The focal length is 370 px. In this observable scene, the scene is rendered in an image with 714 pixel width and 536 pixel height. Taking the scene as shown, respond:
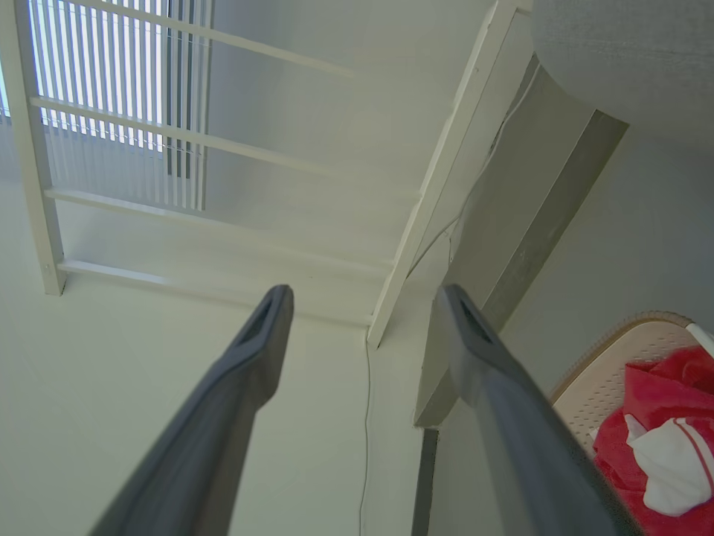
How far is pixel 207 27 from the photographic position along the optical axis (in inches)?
26.46

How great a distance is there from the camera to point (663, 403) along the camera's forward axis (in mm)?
379

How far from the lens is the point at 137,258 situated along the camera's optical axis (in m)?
0.96

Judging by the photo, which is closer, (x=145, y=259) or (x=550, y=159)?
(x=550, y=159)

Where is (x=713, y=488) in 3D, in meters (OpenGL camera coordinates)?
(0.337, -0.209, -0.329)

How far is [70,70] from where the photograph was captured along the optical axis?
711 millimetres

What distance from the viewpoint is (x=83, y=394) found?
2.857ft

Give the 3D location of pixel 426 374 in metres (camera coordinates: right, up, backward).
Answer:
(0.199, -0.302, -1.040)

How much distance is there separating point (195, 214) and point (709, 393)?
1.04 meters

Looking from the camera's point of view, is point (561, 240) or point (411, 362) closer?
point (561, 240)

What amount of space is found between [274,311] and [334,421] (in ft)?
3.25

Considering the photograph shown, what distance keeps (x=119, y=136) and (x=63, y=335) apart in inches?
20.26

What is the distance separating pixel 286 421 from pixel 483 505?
0.51 metres

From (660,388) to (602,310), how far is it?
0.22m

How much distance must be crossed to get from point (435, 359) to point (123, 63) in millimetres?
998

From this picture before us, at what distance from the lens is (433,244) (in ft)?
3.77

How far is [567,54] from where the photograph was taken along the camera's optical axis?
0.32 m

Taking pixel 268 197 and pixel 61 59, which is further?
pixel 268 197

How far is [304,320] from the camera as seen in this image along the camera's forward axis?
3.369 ft

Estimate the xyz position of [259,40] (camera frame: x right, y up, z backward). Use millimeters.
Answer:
(-207, 487, -766)

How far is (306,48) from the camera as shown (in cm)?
78.2
